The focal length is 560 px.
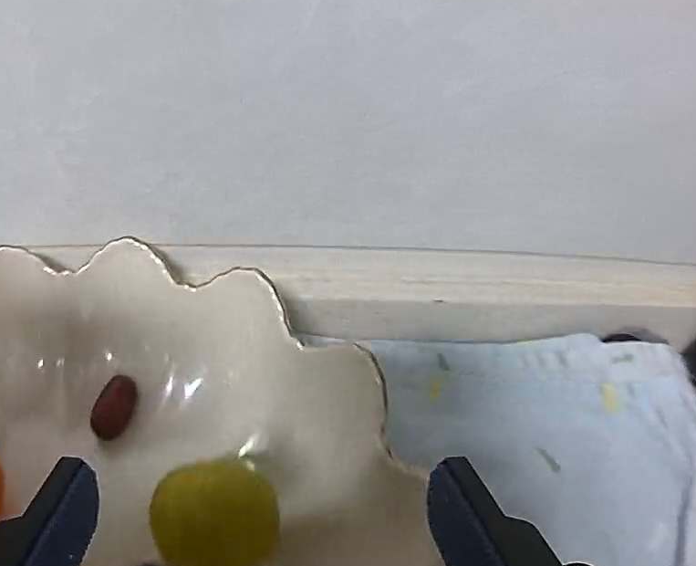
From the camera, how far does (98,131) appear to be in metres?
0.217

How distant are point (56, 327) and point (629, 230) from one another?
0.299 m

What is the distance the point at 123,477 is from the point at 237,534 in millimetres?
74

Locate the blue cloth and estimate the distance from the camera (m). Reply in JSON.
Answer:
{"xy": [555, 412], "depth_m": 0.263}

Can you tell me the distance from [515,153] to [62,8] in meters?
0.202

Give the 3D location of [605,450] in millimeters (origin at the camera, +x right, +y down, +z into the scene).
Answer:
(129, 79, 248)

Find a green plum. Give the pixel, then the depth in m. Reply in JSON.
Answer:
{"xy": [215, 517], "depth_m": 0.174}

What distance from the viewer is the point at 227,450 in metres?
0.223

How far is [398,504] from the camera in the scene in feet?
0.569

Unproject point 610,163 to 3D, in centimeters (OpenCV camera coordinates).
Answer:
(13.1, -5.9, 25.2)

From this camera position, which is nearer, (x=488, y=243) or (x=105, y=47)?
(x=105, y=47)

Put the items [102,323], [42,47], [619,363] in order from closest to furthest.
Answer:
[42,47]
[102,323]
[619,363]

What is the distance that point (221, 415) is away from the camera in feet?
0.751

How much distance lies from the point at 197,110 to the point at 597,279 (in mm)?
227

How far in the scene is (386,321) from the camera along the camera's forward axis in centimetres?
28.6

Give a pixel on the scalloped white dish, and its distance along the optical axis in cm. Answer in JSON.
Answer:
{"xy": [327, 375], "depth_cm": 21.1}

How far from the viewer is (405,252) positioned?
28.0 cm

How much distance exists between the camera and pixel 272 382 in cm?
22.3

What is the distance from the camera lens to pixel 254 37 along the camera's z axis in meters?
0.199

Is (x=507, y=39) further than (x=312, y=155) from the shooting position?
No
